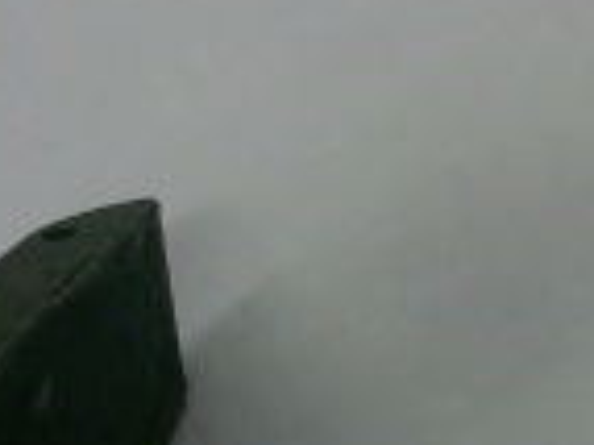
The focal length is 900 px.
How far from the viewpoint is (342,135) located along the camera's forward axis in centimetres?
13.9

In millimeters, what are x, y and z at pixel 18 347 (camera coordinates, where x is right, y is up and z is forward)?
(-22, -10, 78)

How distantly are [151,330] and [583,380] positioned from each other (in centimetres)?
5.8

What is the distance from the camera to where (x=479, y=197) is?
5.21 inches

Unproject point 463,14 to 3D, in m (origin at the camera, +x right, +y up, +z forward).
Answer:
(0.026, 0.033, 0.141)

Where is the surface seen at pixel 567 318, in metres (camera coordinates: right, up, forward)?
(0.038, -0.014, 0.124)

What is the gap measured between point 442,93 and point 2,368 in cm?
8.1

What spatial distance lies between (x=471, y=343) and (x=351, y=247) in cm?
2.3

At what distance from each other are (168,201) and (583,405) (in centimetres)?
6.8

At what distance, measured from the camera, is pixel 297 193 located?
0.139 meters

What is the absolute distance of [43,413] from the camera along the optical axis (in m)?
0.081

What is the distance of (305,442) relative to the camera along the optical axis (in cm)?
12.6

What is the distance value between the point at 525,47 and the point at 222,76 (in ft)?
0.155

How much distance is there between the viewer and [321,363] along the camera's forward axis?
0.425 feet

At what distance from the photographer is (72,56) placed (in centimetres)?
15.3

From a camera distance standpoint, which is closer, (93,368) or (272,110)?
(93,368)

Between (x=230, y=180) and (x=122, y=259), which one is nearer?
(x=122, y=259)

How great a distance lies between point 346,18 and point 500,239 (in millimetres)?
44

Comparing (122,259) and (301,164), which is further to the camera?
(301,164)

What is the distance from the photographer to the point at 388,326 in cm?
12.9

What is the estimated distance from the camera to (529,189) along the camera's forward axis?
0.430 ft
